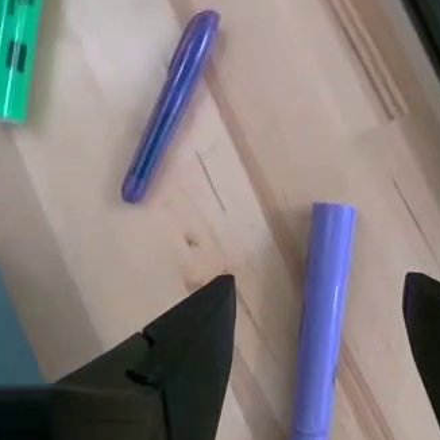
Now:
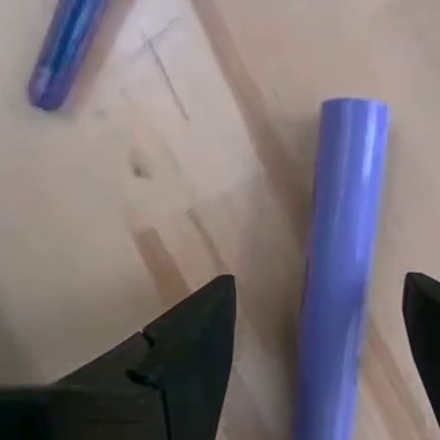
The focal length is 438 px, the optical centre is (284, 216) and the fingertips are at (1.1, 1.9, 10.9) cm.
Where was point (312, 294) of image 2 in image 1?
[307, 325]
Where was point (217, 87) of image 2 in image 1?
[245, 188]
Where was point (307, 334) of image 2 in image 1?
[302, 351]
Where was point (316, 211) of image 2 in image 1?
[308, 274]
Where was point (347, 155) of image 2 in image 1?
[329, 241]
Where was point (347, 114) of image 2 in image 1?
[329, 213]
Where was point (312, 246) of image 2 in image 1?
[306, 296]
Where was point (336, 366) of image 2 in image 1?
[321, 369]
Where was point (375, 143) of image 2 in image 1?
[347, 233]
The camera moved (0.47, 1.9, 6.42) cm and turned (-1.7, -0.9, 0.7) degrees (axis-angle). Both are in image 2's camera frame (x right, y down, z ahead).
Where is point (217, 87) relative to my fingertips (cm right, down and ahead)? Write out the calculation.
Same point in image 1: (245, 188)
Lens distortion: small
Without the rotation = (245, 188) rotated by (1.7, 0.9, -0.7) degrees = (251, 175)
Disparity in y = 175 - 87 = 88 px
Pixels from centre = 175 - 216 = -41 px
Depth = (focal length * move down - pixels from centre * move ahead) / disparity = (438 * 1.9 - (-41) * 6.42) / 88 = (832.2 - (-263.22)) / 88 = 1095.42 / 88 = 12.4 cm
Right of the camera = (x - centre x) * depth / focal length = (217 - 284) * 12.4 / 438 = -1.9 cm
Down from the camera = (y - centre y) * depth / focal length = (87 - 216) * 12.4 / 438 = -3.7 cm
Offset = (right, down, depth) - fingertips = (-1.9, -3.7, 12.4) - (1.1, 1.9, 10.9) = (-3.0, -5.6, 1.5) cm
Between the fingers? no
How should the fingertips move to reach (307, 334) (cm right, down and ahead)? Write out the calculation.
Same point in image 1: (302, 351)
Lens distortion: small
Without the rotation = (302, 351) rotated by (1.7, 0.9, -0.7) degrees = (310, 337)
Disparity in x = 310 - 307 = 3 px, too small to triangulate
Estimated depth: about 11.4 cm
Right of the camera = (x - centre x) * depth / focal length = (307 - 284) * 11.4 / 438 = 0.6 cm
Down from the camera = (y - centre y) * depth / focal length = (334 - 216) * 11.4 / 438 = 3.1 cm
Offset = (right, down, depth) - fingertips = (0.6, 3.1, 11.4) - (1.1, 1.9, 10.9) = (-0.5, 1.2, 0.5) cm
Between the fingers? maybe
